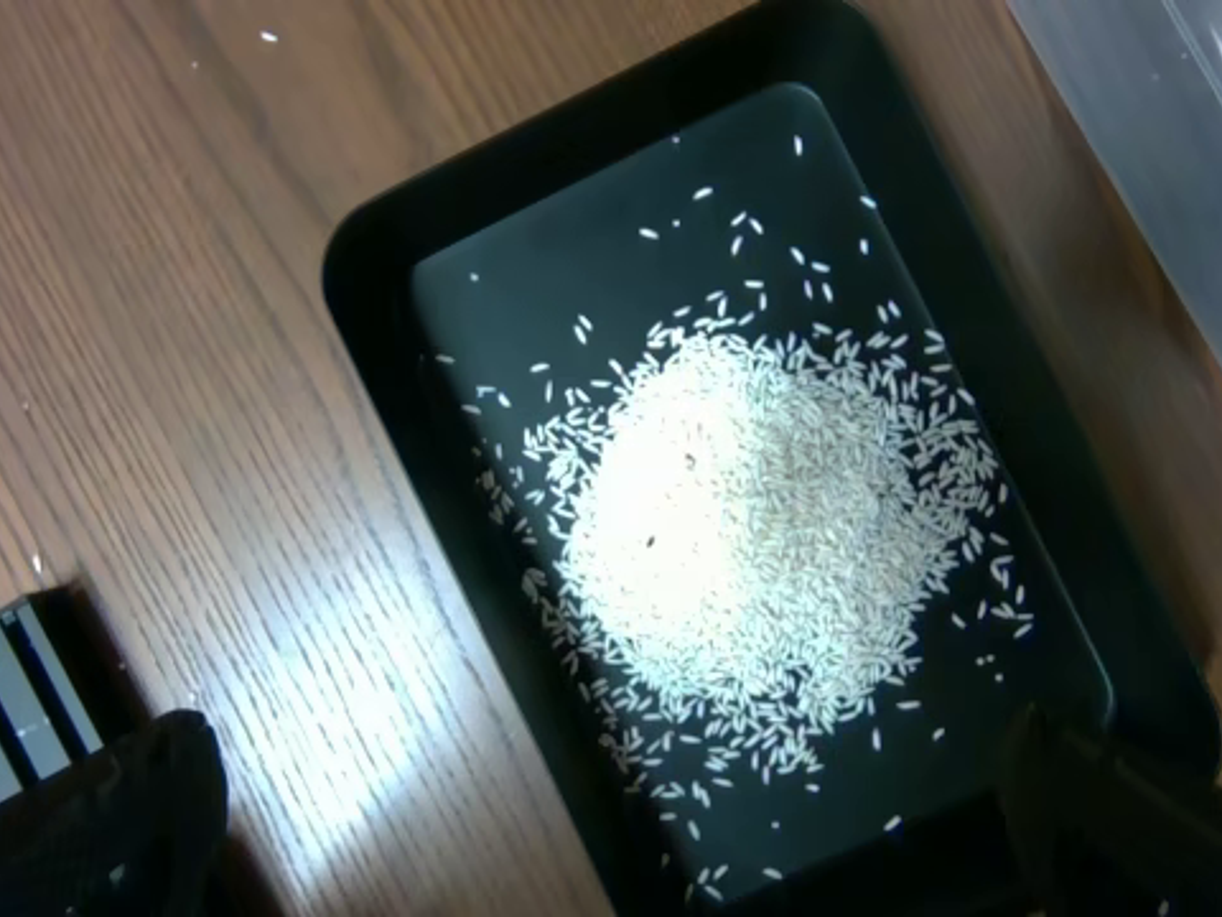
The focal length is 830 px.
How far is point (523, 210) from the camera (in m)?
0.29
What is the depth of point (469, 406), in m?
0.29
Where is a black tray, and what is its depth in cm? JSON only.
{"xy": [492, 250], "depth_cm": 28.8}
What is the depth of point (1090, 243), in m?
0.28
